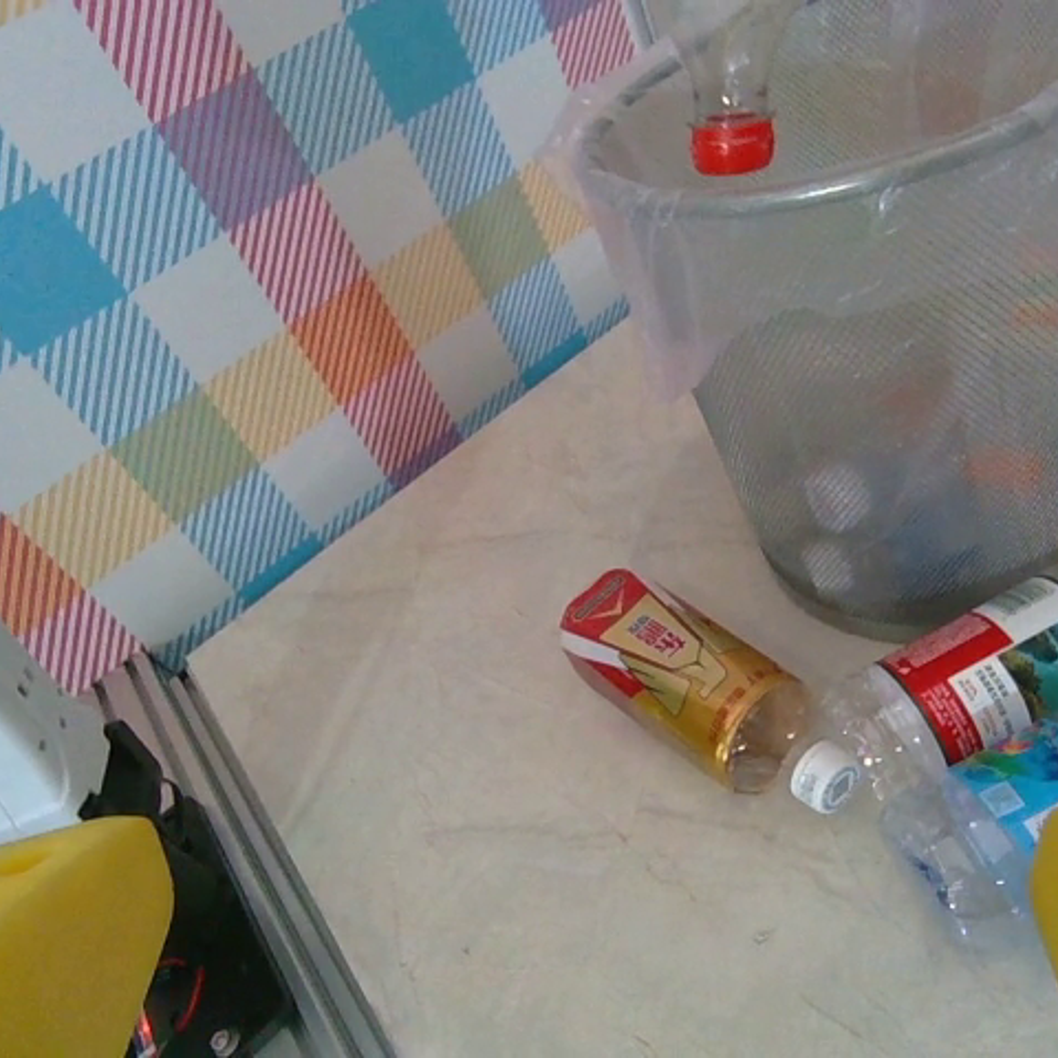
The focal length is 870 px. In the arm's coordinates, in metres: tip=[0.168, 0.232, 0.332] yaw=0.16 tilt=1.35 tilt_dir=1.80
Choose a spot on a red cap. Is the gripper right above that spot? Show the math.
Red cap: pixel (730, 144)
Spot straight below the gripper: below the picture
Gap right in the picture: about 0.048 m
Gap up in the picture: about 0.281 m
Picture right, in the arm's axes = (cos(yaw), sin(yaw)) = (cos(0.16), sin(0.16)) = (0.987, 0.159)
Picture up, in the arm's axes = (-sin(yaw), cos(yaw)) = (-0.159, 0.987)
Move = gap right * picture right + gap up * picture up = 0.048 * (0.987, 0.159) + 0.281 * (-0.159, 0.987) = (0.003, 0.285) m
Target = tip + move = (0.168, 0.232) + (0.003, 0.285) = (0.171, 0.517) m
Distance to move = sqrt(0.003^2 + 0.285^2) = 0.285 m
Lined up (within 0.02 m)? 0.285 >= 0.02, so no
